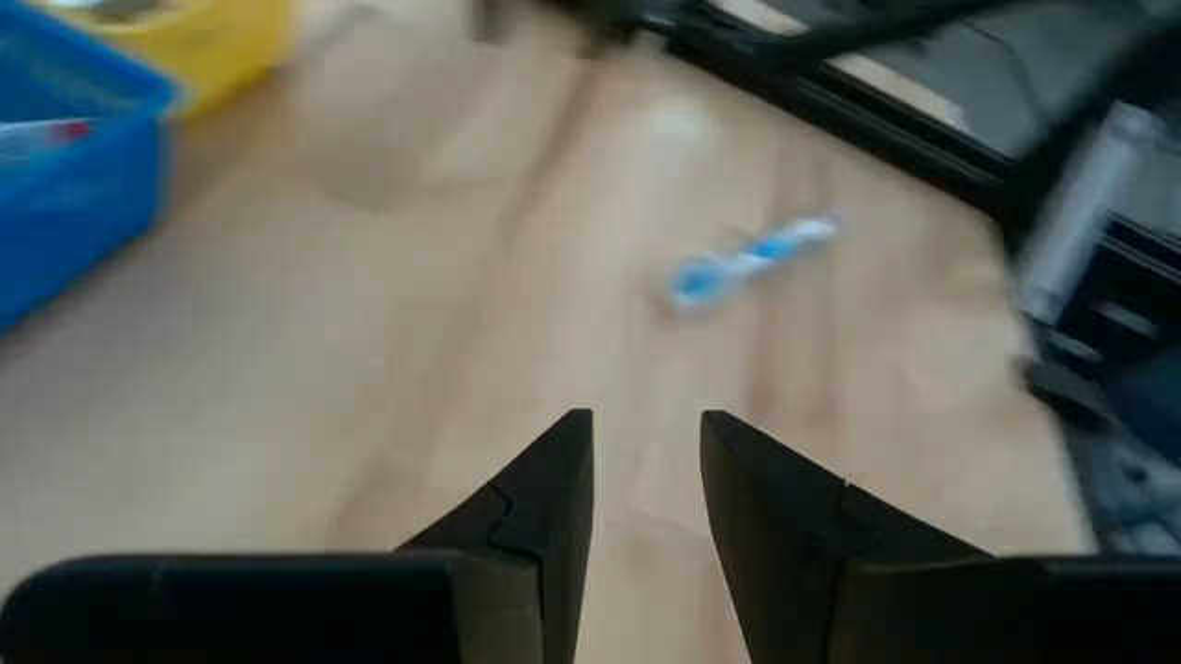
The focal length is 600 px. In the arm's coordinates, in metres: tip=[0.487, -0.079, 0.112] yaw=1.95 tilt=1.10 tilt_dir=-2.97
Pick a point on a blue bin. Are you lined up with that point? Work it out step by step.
Blue bin: at (83, 194)
Spot straight below the gripper: (499, 614)
Gap right in the picture ≈ -0.151 m
Gap up in the picture ≈ 0.095 m
Picture right, in the arm's axes = (cos(yaw), sin(yaw)) = (cos(1.95), sin(1.95)) = (-0.370, 0.929)
Picture up, in the arm's axes = (-sin(yaw), cos(yaw)) = (-0.929, -0.370)
Move = gap right × picture right + gap up × picture up = -0.151 × (-0.370, 0.929) + 0.095 × (-0.929, -0.370) = (-0.032, -0.175) m
New position = tip + move = (0.487, -0.079) + (-0.032, -0.175) = (0.455, -0.254) m
Distance to move = √((-0.032)² + (-0.175)²) = 0.178 m
Lined up (within 0.02 m)? 0.178 ≥ 0.02, so no
